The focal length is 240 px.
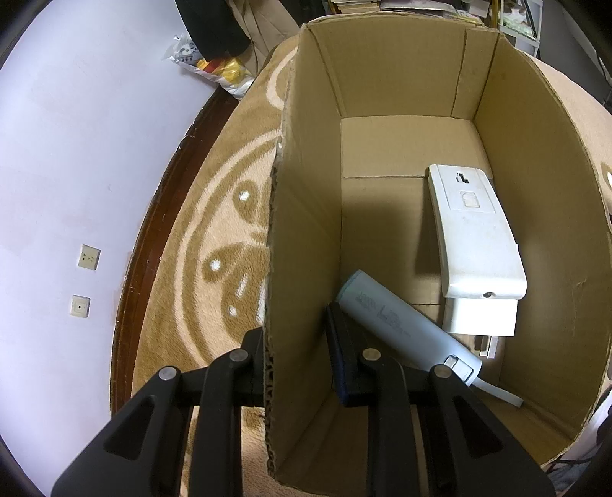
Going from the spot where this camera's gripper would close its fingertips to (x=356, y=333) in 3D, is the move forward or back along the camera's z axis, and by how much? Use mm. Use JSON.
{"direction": "back", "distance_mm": 40}

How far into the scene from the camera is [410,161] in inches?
6.60

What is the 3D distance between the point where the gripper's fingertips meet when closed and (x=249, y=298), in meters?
0.087

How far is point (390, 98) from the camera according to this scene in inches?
6.30

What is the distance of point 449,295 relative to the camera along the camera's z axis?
0.329ft

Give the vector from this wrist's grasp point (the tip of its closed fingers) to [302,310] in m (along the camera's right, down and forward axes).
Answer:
(0.000, -0.011, -0.039)

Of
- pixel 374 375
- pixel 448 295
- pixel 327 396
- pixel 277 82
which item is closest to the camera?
pixel 374 375

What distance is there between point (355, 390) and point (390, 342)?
7.2cm

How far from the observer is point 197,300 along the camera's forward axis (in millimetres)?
221

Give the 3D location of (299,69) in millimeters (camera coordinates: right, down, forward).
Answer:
(-2, -89, 92)

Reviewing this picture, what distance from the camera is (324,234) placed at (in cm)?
12.5

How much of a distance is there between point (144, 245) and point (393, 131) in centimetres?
101.8

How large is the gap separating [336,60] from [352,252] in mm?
143

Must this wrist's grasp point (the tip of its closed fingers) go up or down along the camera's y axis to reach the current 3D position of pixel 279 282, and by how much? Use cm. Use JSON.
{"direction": "up", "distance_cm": 2.4}

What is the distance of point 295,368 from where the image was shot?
0.082 meters

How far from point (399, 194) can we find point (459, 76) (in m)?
0.117

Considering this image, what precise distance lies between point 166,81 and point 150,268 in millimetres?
827

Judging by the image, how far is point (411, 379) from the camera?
67 mm

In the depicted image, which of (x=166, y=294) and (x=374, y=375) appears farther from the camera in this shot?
(x=166, y=294)

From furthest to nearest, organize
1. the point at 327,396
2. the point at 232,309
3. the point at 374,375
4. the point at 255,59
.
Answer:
1. the point at 255,59
2. the point at 232,309
3. the point at 327,396
4. the point at 374,375

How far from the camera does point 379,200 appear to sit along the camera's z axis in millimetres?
170

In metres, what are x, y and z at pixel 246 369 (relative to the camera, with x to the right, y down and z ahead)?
(-0.019, 0.041, 0.072)

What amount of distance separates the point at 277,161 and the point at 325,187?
0.058 metres

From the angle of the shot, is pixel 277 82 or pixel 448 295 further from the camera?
pixel 277 82

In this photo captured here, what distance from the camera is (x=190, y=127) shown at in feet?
2.954

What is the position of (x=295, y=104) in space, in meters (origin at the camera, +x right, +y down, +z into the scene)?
(-0.003, -0.062, 0.087)

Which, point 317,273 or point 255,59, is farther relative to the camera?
point 255,59
